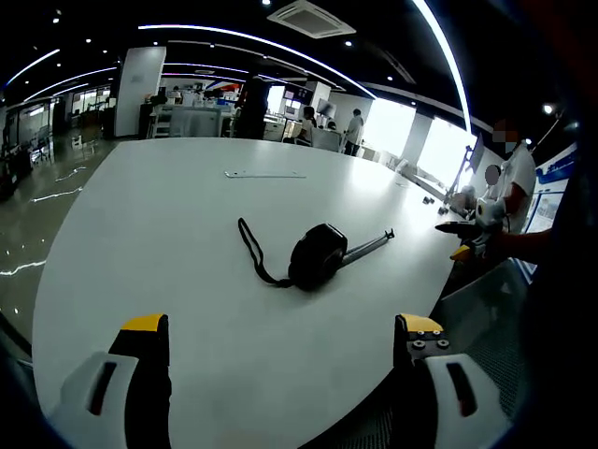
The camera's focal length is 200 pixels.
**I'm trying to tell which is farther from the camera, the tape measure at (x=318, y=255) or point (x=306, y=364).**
tape measure at (x=318, y=255)

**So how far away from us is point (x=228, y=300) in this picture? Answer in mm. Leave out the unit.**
224

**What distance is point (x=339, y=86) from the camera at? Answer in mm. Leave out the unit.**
5334

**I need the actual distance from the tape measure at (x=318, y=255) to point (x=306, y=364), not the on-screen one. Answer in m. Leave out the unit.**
0.135

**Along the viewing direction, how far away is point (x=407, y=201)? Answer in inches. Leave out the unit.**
36.3

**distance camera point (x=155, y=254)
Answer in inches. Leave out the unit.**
9.5

